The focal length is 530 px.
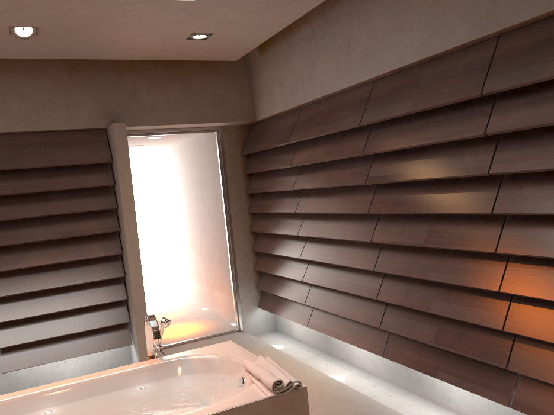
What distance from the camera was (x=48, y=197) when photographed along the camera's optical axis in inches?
162

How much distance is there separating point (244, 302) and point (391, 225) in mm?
2270

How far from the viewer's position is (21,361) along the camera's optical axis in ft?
13.1

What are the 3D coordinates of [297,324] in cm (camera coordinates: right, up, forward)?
(19, -108, 487)

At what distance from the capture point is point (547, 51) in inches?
88.6

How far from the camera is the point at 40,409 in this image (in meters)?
2.55

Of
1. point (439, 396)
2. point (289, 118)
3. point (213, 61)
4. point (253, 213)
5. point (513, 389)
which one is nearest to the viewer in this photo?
point (513, 389)

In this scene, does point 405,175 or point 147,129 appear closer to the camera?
point 405,175

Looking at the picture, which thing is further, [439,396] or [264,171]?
[264,171]

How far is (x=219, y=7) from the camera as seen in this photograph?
319cm

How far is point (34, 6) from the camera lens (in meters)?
2.85

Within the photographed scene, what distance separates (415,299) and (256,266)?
227cm

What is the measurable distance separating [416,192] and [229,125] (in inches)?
95.9

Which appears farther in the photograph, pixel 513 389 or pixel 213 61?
pixel 213 61

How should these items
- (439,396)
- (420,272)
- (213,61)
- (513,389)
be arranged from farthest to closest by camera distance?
(213,61)
(439,396)
(420,272)
(513,389)

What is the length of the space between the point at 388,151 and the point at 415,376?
1485 millimetres

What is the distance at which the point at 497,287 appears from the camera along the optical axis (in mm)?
2560

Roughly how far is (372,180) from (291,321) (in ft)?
6.87

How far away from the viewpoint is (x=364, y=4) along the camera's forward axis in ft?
10.9

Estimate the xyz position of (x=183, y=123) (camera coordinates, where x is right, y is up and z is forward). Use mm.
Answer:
(-822, 743, 4619)

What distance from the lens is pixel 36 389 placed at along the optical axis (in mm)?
2590

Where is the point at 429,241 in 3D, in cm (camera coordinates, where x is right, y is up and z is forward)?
(85, -19, 295)

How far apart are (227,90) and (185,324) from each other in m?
2.21
